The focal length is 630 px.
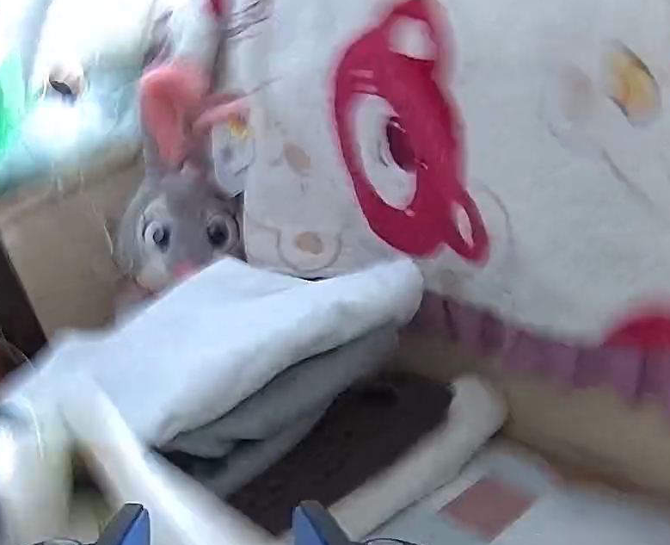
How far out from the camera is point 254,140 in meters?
0.76

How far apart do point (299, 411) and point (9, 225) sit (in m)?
0.65

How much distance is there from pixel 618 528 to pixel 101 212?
83.7 cm

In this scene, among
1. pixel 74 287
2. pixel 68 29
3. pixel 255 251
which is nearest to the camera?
pixel 255 251

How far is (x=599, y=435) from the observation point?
20.12 inches

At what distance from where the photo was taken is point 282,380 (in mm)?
481

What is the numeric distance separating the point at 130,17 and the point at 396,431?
1.07 meters

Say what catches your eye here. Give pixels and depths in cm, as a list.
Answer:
- plush rabbit (181,208): 82.1 cm

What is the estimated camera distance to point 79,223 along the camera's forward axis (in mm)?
943

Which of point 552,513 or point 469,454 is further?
point 469,454

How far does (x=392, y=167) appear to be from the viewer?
0.62 m

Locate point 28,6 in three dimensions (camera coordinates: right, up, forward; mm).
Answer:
(-593, 574, 1127)

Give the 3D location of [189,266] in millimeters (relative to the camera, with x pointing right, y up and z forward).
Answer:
(-187, 9, 812)

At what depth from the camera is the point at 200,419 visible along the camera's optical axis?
42.6 cm

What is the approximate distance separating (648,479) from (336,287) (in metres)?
0.31

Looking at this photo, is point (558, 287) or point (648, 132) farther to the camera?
point (558, 287)

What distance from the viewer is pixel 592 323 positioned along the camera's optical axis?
0.47 m

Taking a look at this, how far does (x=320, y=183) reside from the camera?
0.74 metres
